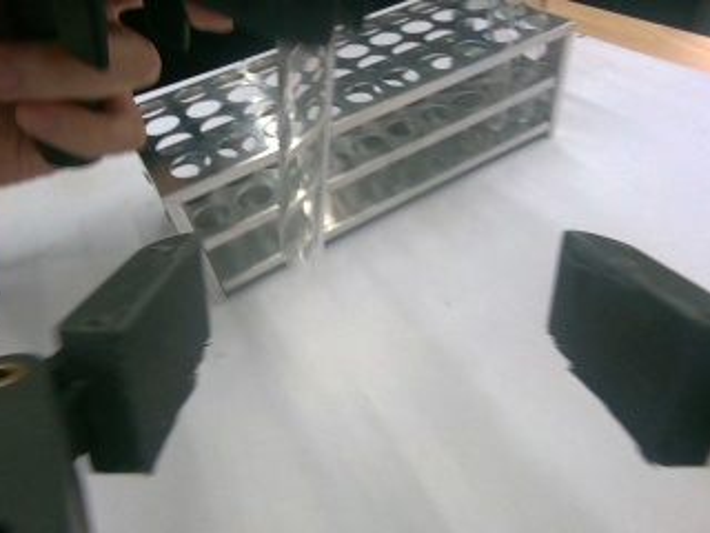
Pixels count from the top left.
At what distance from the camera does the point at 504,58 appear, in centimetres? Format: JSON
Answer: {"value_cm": 26.3}
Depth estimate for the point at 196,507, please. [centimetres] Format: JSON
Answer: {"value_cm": 18.3}
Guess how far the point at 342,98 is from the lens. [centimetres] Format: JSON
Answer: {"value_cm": 24.3}
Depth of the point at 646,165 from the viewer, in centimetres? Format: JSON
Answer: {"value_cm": 29.1}
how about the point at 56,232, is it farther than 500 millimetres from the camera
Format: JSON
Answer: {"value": false}
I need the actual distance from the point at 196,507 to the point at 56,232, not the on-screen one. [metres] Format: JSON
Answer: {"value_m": 0.226}
